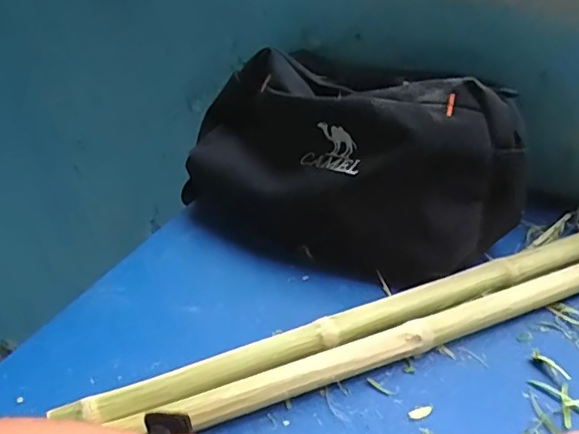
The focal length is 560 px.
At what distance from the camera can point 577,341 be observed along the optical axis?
36.7cm

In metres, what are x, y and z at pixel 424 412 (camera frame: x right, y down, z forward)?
(0.080, 0.116, 0.328)

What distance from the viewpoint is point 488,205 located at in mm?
396

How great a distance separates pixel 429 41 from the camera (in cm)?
51.5

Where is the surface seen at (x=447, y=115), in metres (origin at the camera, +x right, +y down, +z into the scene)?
(0.111, -0.071, 0.389)

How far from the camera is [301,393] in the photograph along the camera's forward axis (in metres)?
0.34

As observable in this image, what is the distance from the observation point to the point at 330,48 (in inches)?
22.82

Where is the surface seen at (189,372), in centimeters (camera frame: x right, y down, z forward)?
(-6.1, 9.5, 33.9)

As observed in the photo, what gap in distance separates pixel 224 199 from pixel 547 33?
0.30 m

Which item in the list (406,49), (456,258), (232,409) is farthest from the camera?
(406,49)

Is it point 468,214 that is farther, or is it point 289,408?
point 468,214

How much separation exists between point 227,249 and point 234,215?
0.03 m

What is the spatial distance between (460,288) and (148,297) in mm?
229

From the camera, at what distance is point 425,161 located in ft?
1.31

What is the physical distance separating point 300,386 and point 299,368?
0.01m

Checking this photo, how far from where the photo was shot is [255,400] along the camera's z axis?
0.32 meters

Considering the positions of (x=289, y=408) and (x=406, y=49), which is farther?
(x=406, y=49)

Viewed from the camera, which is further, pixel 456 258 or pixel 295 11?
pixel 295 11

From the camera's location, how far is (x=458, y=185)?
0.40 metres

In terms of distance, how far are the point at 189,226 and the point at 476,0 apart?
1.030 feet

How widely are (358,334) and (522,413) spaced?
0.11m

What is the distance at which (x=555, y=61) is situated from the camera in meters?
0.45

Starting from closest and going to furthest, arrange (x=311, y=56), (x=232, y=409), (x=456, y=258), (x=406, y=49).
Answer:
1. (x=232, y=409)
2. (x=456, y=258)
3. (x=406, y=49)
4. (x=311, y=56)
